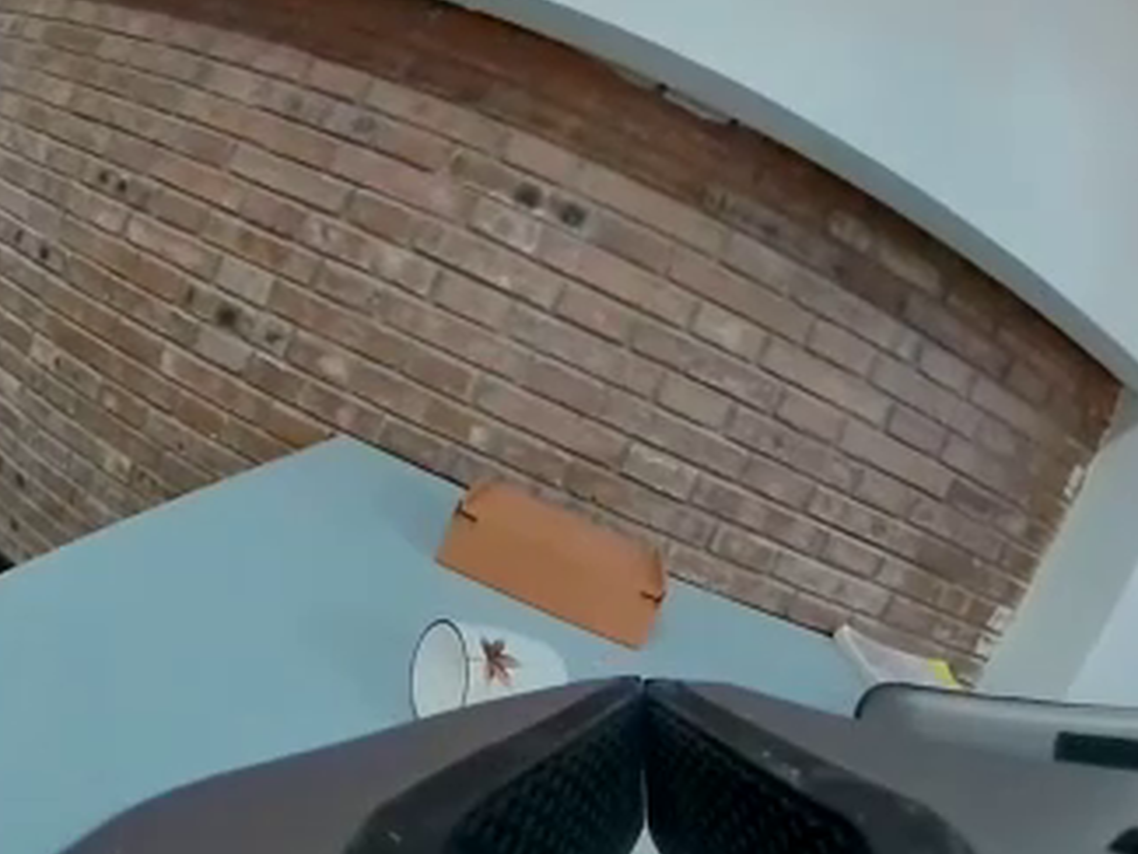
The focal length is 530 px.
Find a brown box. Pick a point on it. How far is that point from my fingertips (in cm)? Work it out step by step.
Where the fingertips would meet: pixel (664, 669), depth ≈ 11.0 cm
Brown box: pixel (516, 544), depth ≈ 53.1 cm
Forward = object depth − fingertip depth = 53.1 − 11.0 = 42.1 cm
Right of the fingertips ≈ -12.3 cm
Down from the fingertips ≈ 6.9 cm
Total distance = √(forward² + right² + down²) = √(42.1² + (-12.3)² + 6.9²) = 44.4 cm
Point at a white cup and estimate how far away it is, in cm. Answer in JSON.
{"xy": [467, 659], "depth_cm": 31.1}
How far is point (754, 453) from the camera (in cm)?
79.1
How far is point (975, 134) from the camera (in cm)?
60.4
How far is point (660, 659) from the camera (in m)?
0.552
